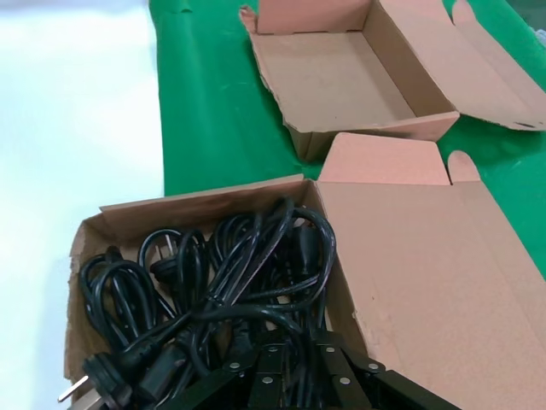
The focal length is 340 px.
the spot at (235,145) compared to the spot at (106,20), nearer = spot at (235,145)
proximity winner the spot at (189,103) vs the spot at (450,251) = spot at (450,251)
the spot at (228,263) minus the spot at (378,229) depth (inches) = -2
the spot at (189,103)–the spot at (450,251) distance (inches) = 13
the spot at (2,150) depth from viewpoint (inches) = 14
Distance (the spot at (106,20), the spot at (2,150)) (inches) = 10
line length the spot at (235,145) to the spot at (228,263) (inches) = 7
